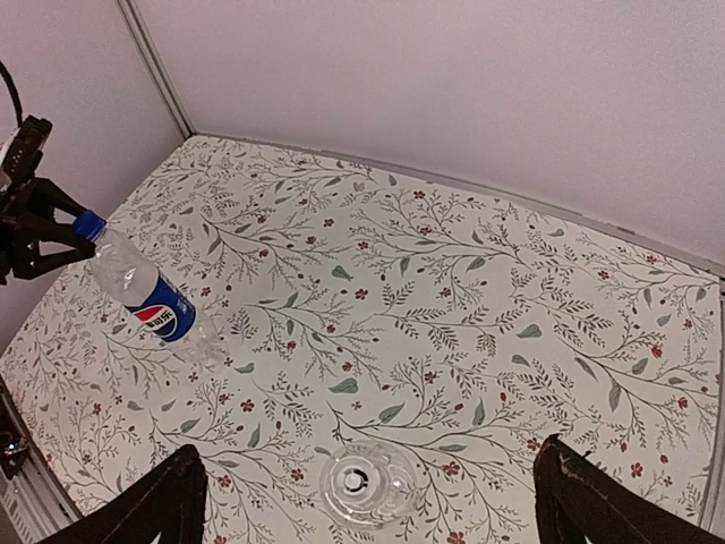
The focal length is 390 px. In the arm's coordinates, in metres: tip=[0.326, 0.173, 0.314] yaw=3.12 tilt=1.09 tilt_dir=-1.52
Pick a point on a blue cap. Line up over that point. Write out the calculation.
Blue cap: at (88, 226)
Going straight down, the gripper lands at: (416, 503)
Offset right in the image: about -0.261 m
Offset up in the image: about 0.195 m
Image right, in the arm's axes = (cos(yaw), sin(yaw)) = (cos(3.12), sin(3.12)) = (-1.000, 0.022)
Image up, in the arm's axes = (-sin(yaw), cos(yaw)) = (-0.022, -1.000)
Move = offset right * image right + offset up * image up = -0.261 * (-1.000, 0.022) + 0.195 * (-0.022, -1.000) = (0.257, -0.201) m
Goal = tip + move = (0.326, 0.173) + (0.257, -0.201) = (0.583, -0.028) m
Length of the move = sqrt(0.257^2 + (-0.201)^2) = 0.326 m
Lined up before the move (within 0.02 m)? 0.326 >= 0.02, so no
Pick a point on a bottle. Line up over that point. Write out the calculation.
Bottle: at (125, 272)
Going straight down, the gripper lands at: (416, 503)
Offset right in the image: about -0.250 m
Offset up in the image: about 0.182 m
Image right, in the arm's axes = (cos(yaw), sin(yaw)) = (cos(3.12), sin(3.12)) = (-1.000, 0.022)
Image up, in the arm's axes = (-sin(yaw), cos(yaw)) = (-0.022, -1.000)
Move = offset right * image right + offset up * image up = -0.250 * (-1.000, 0.022) + 0.182 * (-0.022, -1.000) = (0.246, -0.188) m
Goal = tip + move = (0.326, 0.173) + (0.246, -0.188) = (0.572, -0.015) m
Length of the move = sqrt(0.246^2 + (-0.188)^2) = 0.310 m
Lined up before the move (within 0.02 m)? 0.310 >= 0.02, so no
